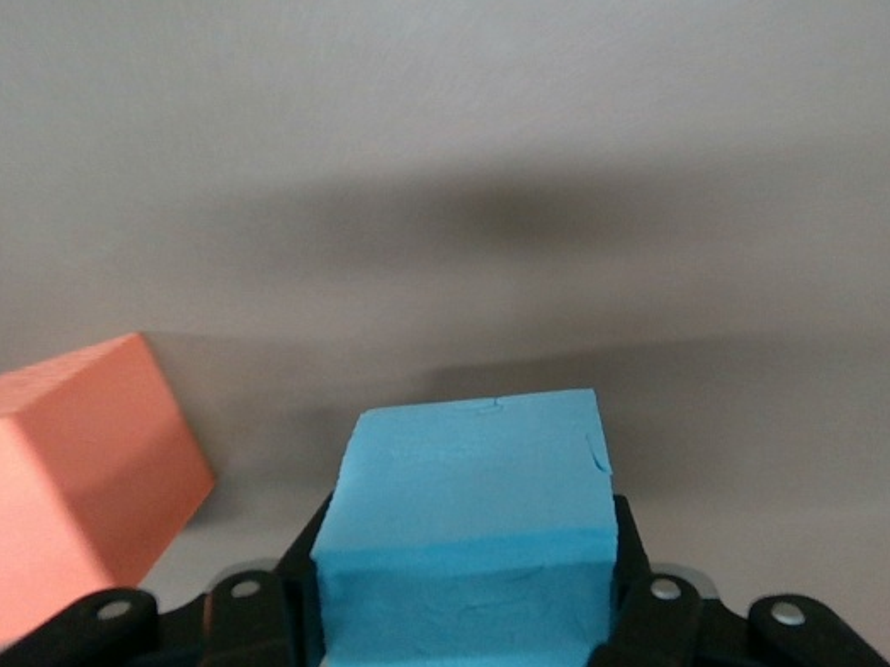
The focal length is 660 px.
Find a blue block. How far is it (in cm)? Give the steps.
Location: (469, 537)
Edge pixels: (320, 533), (615, 533)
Apparent size = 615 − 320 = 295 px
Actual size ≈ 5.8 cm
Depth = focal length × actual size ÷ apparent size = 660 × 5.8 ÷ 295 = 13.0 cm
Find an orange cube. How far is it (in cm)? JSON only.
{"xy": [89, 465], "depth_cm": 18.2}
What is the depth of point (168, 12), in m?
0.191
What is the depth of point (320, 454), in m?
0.232
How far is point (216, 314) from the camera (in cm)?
21.7
